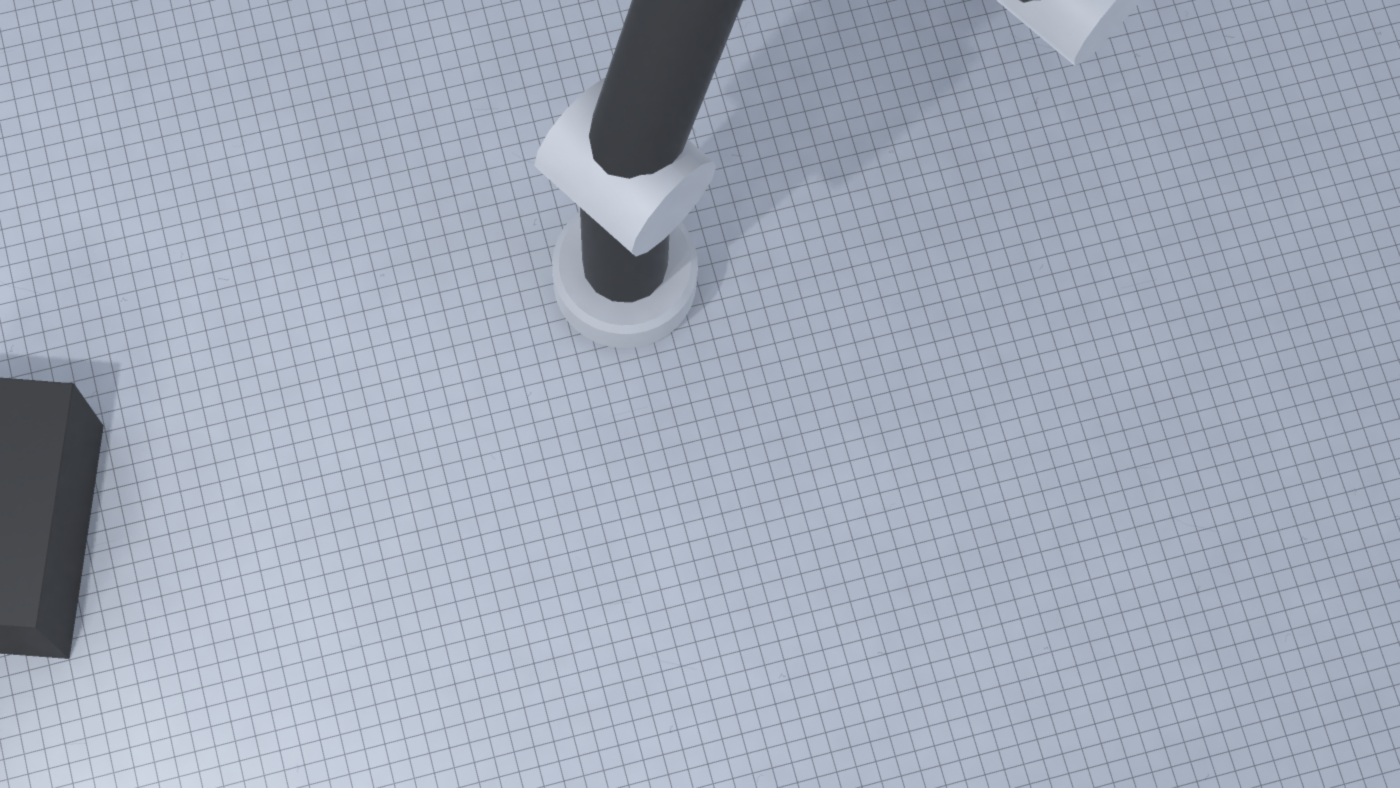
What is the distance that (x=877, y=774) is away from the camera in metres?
1.444

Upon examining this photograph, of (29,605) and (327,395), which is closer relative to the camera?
(29,605)

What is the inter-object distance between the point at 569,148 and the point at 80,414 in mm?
329

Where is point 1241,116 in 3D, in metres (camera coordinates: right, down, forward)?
(0.332, -0.170, 1.567)

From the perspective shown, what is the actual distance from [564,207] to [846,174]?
17.2cm

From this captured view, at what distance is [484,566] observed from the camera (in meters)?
1.472

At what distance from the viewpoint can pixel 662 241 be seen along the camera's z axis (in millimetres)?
1418

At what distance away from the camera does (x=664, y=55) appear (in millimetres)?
1226

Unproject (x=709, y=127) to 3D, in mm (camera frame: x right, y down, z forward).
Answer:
(6, -162, 1554)

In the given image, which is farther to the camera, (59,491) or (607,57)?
(607,57)

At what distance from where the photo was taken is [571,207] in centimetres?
153.7

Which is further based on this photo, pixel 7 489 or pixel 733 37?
pixel 733 37

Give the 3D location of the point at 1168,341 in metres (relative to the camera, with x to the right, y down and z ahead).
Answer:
(0.279, -0.031, 1.524)

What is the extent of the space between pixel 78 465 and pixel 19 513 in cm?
5.8

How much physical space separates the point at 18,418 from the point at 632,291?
34.8cm

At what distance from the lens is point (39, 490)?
54.68 inches

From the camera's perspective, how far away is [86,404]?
144.1cm

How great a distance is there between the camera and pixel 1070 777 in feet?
4.747

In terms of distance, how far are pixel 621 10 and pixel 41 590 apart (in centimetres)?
50.0

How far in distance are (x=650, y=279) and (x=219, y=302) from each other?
0.262 metres

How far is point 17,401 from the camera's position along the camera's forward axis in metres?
1.403
